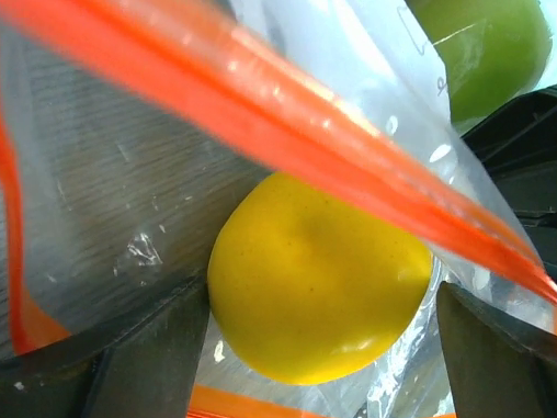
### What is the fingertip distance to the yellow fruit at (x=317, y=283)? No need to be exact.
0.02 m

